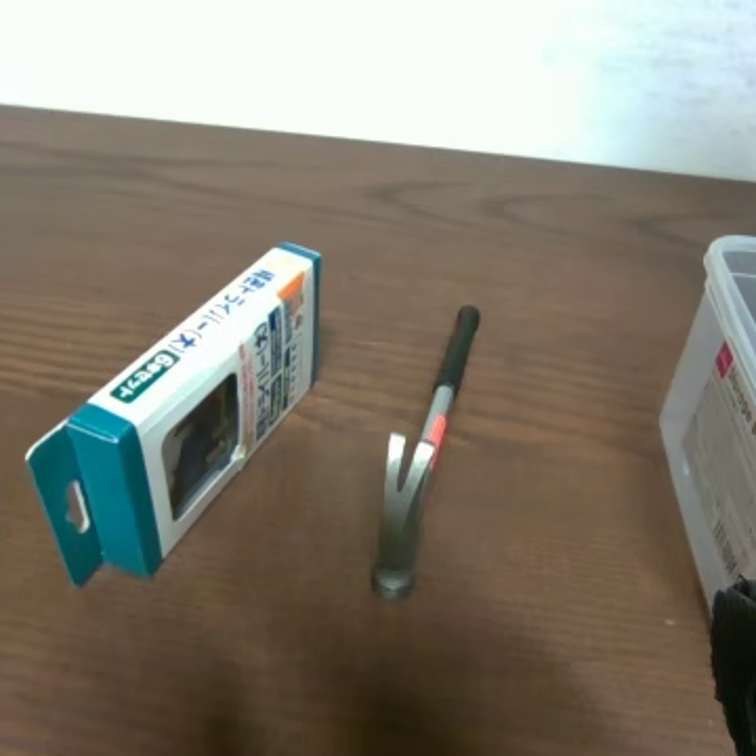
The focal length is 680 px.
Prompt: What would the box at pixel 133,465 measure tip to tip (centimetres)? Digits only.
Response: 14.4

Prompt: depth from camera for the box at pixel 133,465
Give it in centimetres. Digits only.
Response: 22.4

